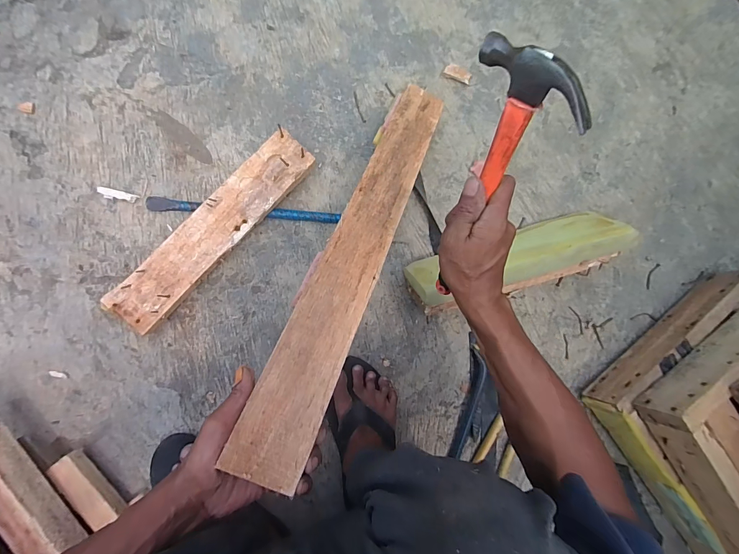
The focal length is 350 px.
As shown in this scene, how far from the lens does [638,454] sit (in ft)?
2.008

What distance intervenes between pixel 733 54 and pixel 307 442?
1.158 m

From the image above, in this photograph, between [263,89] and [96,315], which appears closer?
[96,315]

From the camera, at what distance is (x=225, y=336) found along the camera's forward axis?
0.605 m

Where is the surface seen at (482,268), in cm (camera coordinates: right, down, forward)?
(10.9, -0.8, 33.9)

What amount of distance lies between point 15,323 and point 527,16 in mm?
1066

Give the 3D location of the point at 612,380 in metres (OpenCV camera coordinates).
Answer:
(0.429, 0.183, 0.625)

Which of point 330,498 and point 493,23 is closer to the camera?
point 330,498

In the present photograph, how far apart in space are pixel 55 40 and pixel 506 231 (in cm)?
78.5

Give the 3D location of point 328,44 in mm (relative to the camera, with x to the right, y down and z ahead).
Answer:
(-76, -431, 654)

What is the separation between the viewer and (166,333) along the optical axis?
58.7 cm

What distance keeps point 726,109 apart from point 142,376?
4.152 feet

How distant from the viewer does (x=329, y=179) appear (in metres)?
0.644

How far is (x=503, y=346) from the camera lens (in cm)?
34.5

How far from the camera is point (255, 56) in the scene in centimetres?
63.7

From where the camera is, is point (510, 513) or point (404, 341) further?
point (404, 341)

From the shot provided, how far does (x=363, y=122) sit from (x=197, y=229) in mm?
349

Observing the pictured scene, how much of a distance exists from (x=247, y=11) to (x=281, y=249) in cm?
43.6

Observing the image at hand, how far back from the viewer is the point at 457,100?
678 mm

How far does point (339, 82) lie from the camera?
25.73 inches

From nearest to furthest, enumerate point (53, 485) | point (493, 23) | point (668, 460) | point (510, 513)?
point (510, 513) < point (53, 485) < point (668, 460) < point (493, 23)

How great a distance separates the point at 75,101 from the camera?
23.30 inches

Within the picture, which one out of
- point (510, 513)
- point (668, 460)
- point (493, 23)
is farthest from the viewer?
point (493, 23)
